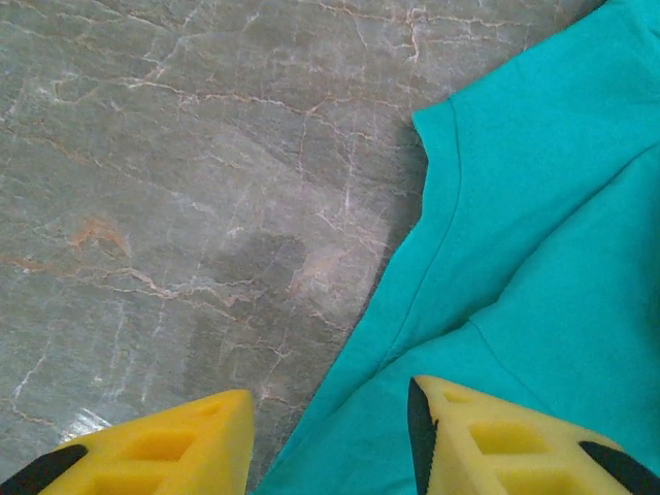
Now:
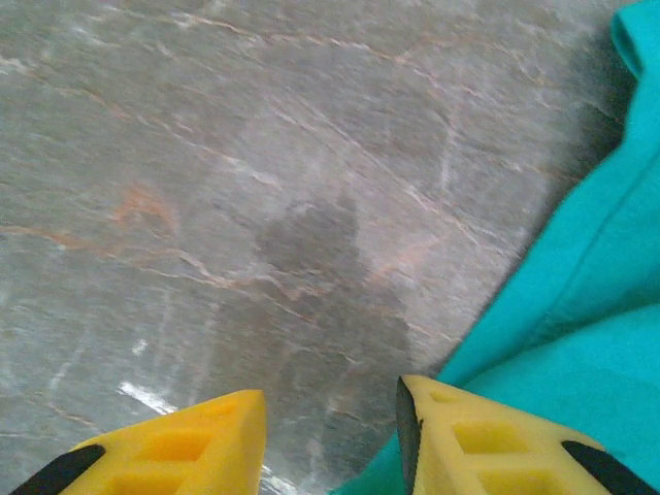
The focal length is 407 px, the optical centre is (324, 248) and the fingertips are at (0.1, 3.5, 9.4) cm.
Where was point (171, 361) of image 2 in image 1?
[125, 363]
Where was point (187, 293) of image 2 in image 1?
[138, 304]
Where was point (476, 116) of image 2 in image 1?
[370, 154]
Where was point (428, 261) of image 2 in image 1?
[338, 269]
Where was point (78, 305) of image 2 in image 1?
[41, 320]
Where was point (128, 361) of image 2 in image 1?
[86, 365]
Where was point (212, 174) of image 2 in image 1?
[158, 205]
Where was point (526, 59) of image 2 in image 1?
[405, 111]
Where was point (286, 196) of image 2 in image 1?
[220, 221]
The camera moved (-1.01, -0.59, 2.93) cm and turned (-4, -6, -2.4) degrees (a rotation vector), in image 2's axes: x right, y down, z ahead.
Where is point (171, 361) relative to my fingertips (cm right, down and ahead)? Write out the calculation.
Same point in image 1: (125, 363)
Lens distortion: small
Corrected for the turn = (125, 363) rotated by (4, 6, 2.4) degrees = (174, 322)
Disparity in y = 322 − 361 = -39 px
Pixels from centre = 322 − 248 = 74 px
Depth = (focal length × move down − pixels from centre × move ahead) / disparity = (407 × (-0.59) − 74 × 2.93) / (-39) = (-240.13 − 216.82) / (-39) = -456.95 / (-39) = 11.7 cm
Right of the camera = (x − centre x) × depth / focal length = (171 − 324) × 11.7 / 407 = -4.4 cm
Down from the camera = (y − centre y) × depth / focal length = (361 − 248) × 11.7 / 407 = 3.2 cm
From the fingertips = (right, down, depth) − fingertips = (-4.4, 3.2, 11.7) − (0.1, 3.5, 9.4) = (-4.5, -0.3, 2.3) cm
Is that point where the fingertips would close? no
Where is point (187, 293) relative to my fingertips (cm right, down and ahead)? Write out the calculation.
Same point in image 1: (138, 304)
Lens distortion: small
Corrected for the turn = (138, 304) rotated by (4, 6, 2.4) degrees = (187, 267)
Disparity in y = 267 − 293 = -26 px
Pixels from centre = 267 − 248 = 19 px
Depth = (focal length × move down − pixels from centre × move ahead) / disparity = (407 × (-0.59) − 19 × 2.93) / (-26) = (-240.13 − 55.67) / (-26) = -295.8 / (-26) = 11.4 cm
Right of the camera = (x − centre x) × depth / focal length = (187 − 324) × 11.4 / 407 = -3.8 cm
Down from the camera = (y − centre y) × depth / focal length = (293 − 248) × 11.4 / 407 = 1.3 cm
From the fingertips = (right, down, depth) − fingertips = (-3.8, 1.3, 11.4) − (0.1, 3.5, 9.4) = (-3.9, -2.2, 2.0) cm
Is that point where the fingertips would close? no
